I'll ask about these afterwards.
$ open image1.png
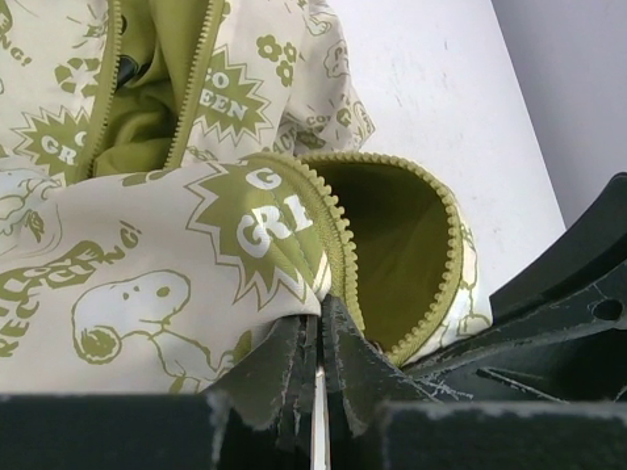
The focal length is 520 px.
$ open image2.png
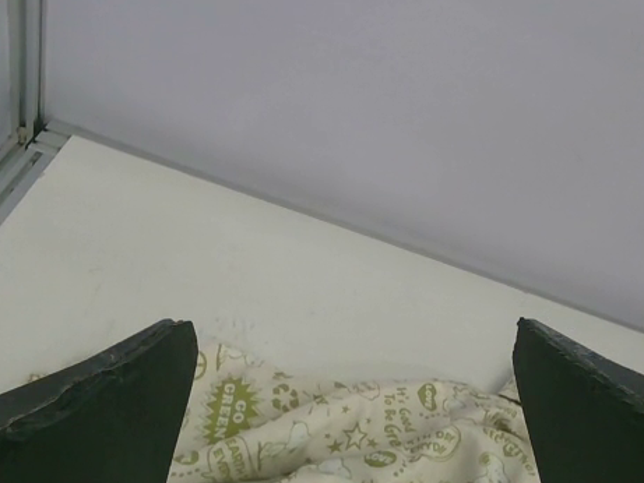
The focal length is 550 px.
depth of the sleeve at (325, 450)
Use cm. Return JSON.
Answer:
{"answer_cm": 48.5}
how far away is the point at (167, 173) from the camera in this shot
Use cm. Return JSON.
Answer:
{"answer_cm": 74.5}
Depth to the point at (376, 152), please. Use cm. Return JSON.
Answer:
{"answer_cm": 74.1}
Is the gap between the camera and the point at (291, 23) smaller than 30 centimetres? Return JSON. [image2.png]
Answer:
{"answer": false}
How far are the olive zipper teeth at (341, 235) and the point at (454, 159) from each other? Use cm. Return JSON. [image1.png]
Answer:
{"answer_cm": 47.6}
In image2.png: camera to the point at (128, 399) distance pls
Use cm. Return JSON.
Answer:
{"answer_cm": 10.8}
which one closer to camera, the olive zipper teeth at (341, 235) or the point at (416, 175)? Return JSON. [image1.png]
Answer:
{"answer": "olive zipper teeth at (341, 235)"}
